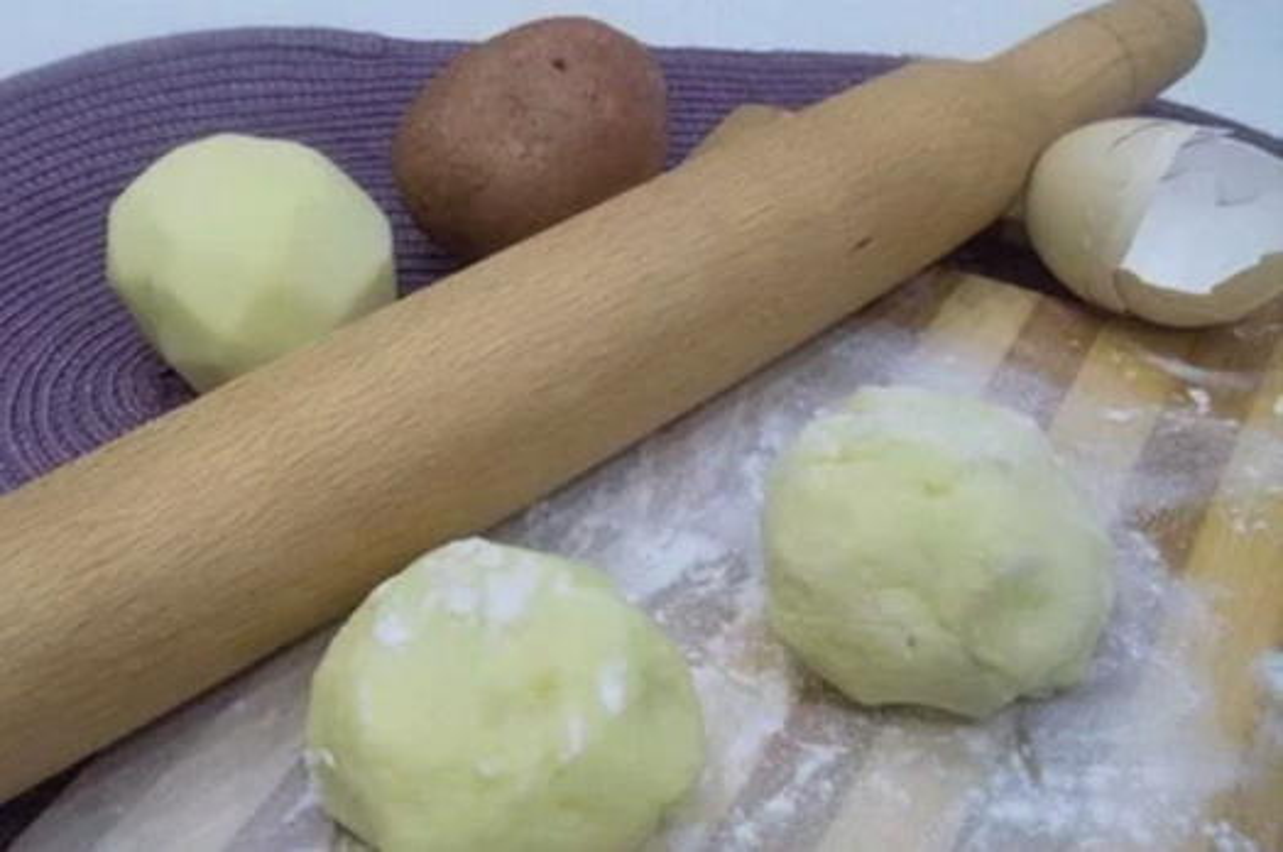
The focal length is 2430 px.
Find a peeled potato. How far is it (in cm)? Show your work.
Location: (246, 253)
Edges: (108, 268), (390, 236)
Apparent size = √((390 − 108)² + (268 − 236)²) = 284 px
Real size ≈ 6.2 cm
Depth = focal length × real size / apparent size = 2430 × 6.2 / 284 = 53.0 cm
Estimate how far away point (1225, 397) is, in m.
0.569
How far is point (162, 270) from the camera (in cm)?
52.9
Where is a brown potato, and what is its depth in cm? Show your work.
Location: (530, 133)
Edges: (405, 199), (657, 64)
Apparent size = √((657 − 405)² + (199 − 64)²) = 286 px
Real size ≈ 6.7 cm
Depth = focal length × real size / apparent size = 2430 × 6.7 / 286 = 56.9 cm
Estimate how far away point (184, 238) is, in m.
0.526
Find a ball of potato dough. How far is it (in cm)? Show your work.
Location: (934, 554)
Edges: (777, 468), (1095, 642)
Apparent size = √((1095 − 777)² + (642 − 468)²) = 362 px
Real size ≈ 7.2 cm
Depth = focal length × real size / apparent size = 2430 × 7.2 / 362 = 48.3 cm
